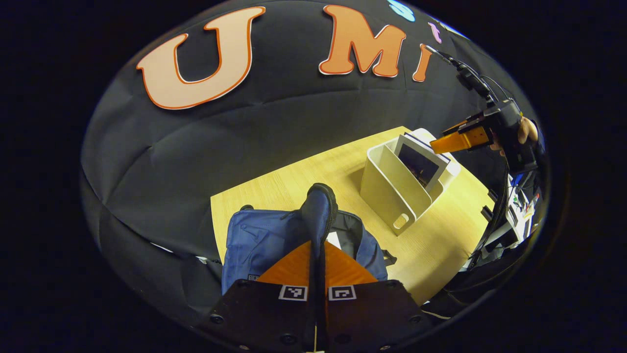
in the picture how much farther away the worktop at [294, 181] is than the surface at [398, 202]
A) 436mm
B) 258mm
B
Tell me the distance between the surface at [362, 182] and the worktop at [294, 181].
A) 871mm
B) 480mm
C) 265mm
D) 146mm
C
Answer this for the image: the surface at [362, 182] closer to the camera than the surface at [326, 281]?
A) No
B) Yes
A
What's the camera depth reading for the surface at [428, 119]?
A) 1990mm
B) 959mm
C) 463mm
B
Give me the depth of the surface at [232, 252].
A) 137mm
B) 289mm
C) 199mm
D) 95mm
B
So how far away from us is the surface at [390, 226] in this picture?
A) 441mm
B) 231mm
A
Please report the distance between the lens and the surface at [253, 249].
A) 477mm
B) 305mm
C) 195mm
B
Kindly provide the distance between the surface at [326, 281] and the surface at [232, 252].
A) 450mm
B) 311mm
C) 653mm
B
